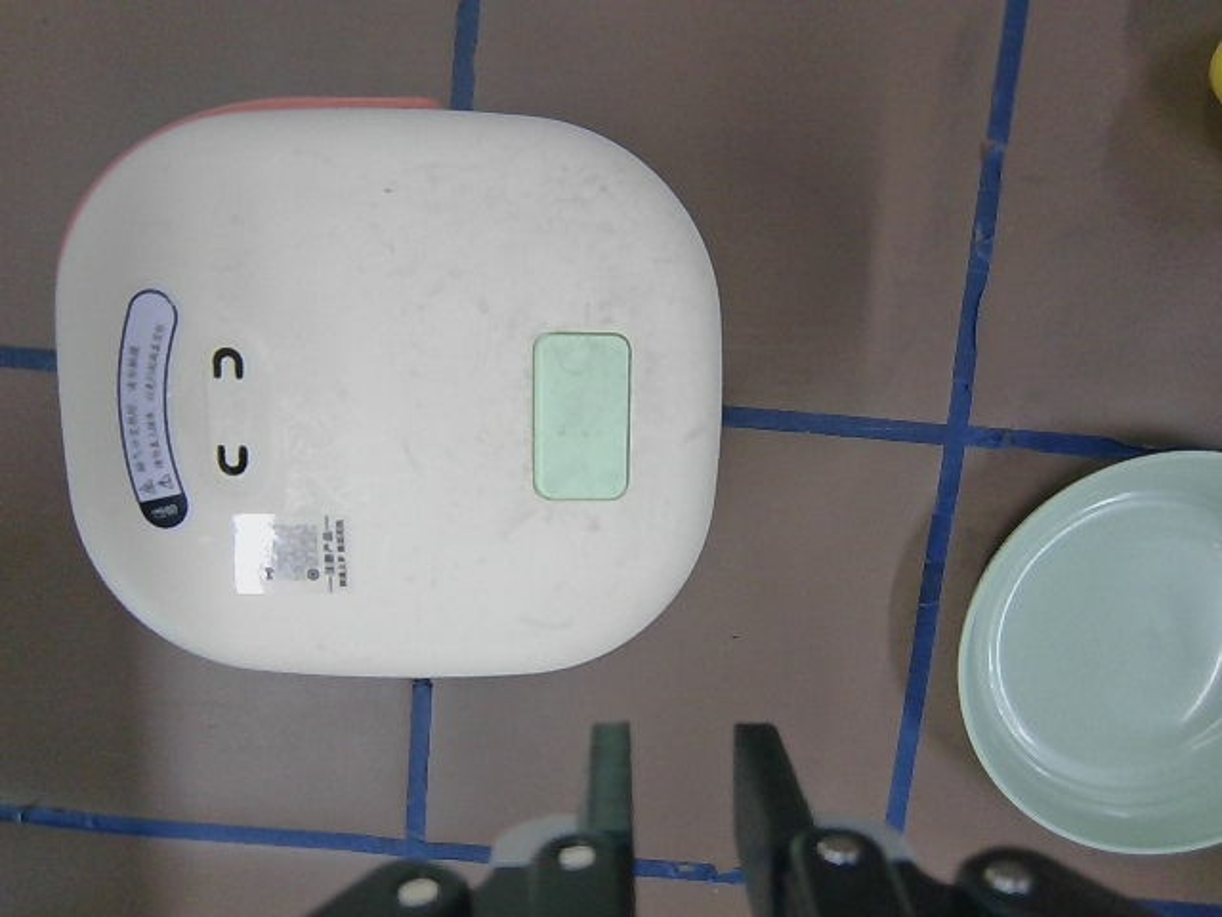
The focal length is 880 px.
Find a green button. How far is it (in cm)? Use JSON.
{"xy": [583, 371], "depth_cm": 23.3}
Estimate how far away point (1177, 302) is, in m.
0.411
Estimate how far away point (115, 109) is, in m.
0.400
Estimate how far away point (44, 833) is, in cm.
45.6
